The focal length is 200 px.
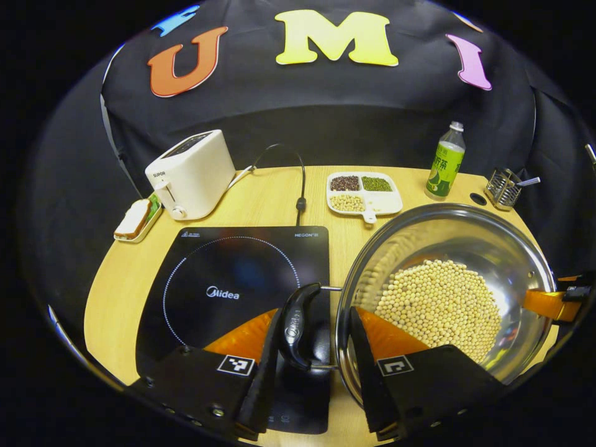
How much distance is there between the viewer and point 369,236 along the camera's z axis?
311mm

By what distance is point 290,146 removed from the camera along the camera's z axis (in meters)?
0.543

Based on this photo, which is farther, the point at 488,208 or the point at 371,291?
the point at 488,208

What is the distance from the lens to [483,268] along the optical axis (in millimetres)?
161

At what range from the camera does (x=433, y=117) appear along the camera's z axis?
41.9cm

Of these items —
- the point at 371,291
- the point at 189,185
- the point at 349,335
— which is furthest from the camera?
the point at 189,185

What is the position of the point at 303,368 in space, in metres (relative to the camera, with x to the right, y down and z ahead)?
(0.000, 0.101, 0.092)

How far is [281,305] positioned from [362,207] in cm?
24.4

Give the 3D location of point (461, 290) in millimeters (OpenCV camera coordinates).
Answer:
(184, 89, 157)

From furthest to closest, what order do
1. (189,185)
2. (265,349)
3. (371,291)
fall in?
(189,185) → (371,291) → (265,349)

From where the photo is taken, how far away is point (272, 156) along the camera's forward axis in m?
0.564

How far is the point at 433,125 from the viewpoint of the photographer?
43.9 cm

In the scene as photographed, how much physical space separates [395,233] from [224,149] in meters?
0.461

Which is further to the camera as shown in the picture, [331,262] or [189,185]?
[189,185]

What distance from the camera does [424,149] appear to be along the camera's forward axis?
504 mm

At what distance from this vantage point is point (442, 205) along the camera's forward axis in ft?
0.558

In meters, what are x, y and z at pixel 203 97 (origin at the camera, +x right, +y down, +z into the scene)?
(-0.293, -0.416, 0.421)

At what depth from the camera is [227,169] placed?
477 mm

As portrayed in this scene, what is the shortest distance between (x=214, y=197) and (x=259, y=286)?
28.3 centimetres

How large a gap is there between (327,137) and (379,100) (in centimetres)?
20.1

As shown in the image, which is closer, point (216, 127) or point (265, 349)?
point (265, 349)

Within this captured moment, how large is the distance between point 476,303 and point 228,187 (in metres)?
0.555

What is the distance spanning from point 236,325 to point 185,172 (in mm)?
304
